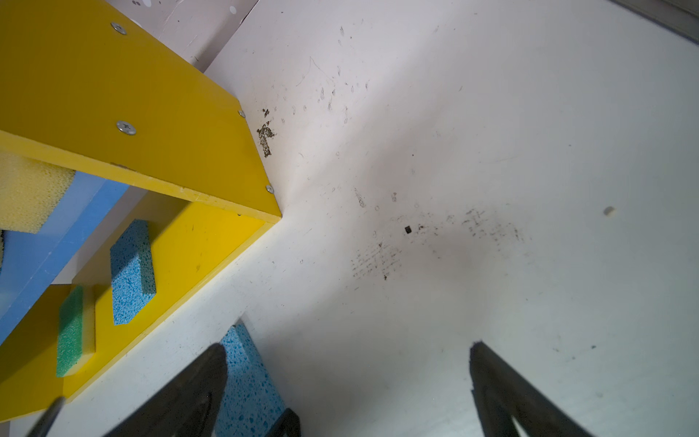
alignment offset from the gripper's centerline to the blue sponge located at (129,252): 31.7 cm to the left and 12.0 cm down
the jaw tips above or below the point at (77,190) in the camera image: below
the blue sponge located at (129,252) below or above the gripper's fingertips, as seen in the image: above
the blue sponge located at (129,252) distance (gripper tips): 41.5 cm
